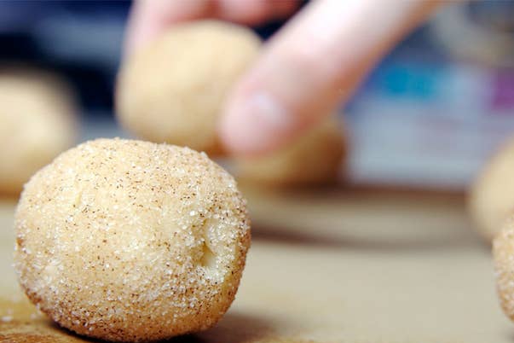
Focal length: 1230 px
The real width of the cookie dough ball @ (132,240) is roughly 3.7 cm.
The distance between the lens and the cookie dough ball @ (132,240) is 19.4 cm.
